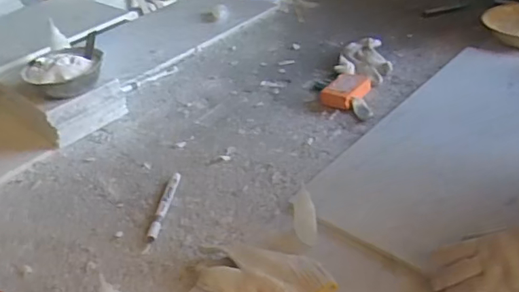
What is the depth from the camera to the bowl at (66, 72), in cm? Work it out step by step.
Opposite edges: (20, 76), (103, 55)
Actual size across the view ~ 16.0 cm
Size in pixels = sqrt((103 - 20)**2 + (76 - 55)**2) = 86 px
Focal length ~ 510 px
Depth = focal length * actual size / size in pixels = 510 * 16.0 / 86 = 94.9 cm
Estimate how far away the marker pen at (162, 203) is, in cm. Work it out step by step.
Opposite edges: (176, 172), (149, 242)
Actual size across the view ~ 11.6 cm
Size in pixels = sqrt((176 - 149)**2 + (242 - 172)**2) = 75 px
Depth = focal length * actual size / size in pixels = 510 * 11.6 / 75 = 78.9 cm
